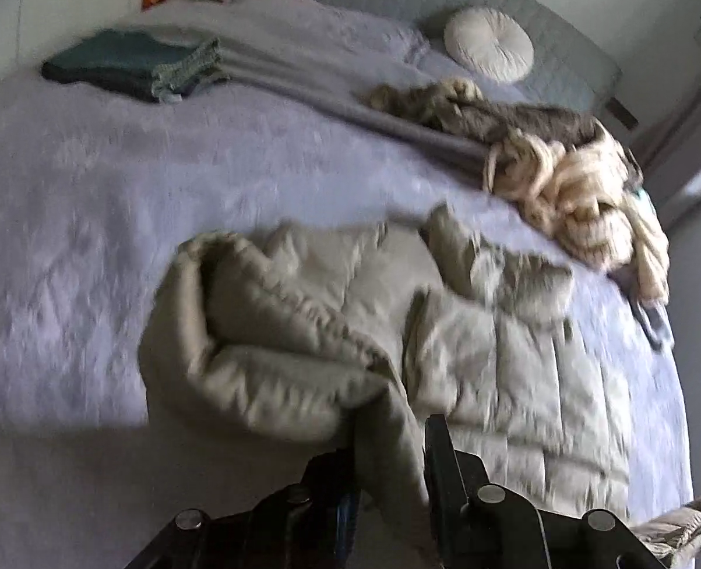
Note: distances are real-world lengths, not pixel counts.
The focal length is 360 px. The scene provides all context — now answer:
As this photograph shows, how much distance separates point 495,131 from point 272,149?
393mm

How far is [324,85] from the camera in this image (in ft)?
2.16

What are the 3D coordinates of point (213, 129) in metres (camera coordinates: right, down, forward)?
(-0.211, -0.238, 0.485)

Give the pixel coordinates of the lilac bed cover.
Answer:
[71, 214]

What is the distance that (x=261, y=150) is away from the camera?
49.1 centimetres

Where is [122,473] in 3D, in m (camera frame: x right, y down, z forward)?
(-0.192, 0.144, 0.220)

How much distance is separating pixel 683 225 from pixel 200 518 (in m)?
1.79

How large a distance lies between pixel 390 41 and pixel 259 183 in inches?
40.43

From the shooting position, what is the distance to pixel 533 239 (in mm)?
635

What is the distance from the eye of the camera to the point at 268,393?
4.13 inches

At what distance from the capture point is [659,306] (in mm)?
606

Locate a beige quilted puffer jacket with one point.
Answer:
(508,342)

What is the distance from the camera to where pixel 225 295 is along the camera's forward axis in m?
0.12

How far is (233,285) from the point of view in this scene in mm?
115

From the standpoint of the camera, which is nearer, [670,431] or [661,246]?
[670,431]

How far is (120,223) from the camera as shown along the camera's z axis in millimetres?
343

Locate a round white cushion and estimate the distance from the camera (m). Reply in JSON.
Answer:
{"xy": [488, 42], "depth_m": 1.079}

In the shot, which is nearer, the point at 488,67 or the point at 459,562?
the point at 459,562

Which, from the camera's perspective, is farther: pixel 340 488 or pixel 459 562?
pixel 340 488

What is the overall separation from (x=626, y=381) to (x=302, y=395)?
598 mm
